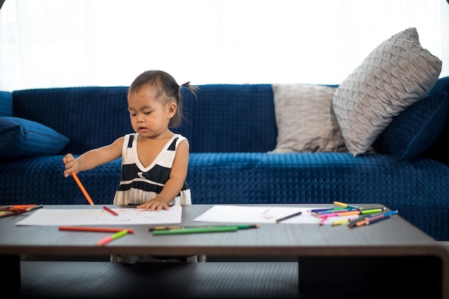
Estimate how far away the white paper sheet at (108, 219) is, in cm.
104.2
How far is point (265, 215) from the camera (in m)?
1.058
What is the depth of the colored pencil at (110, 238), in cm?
82.8
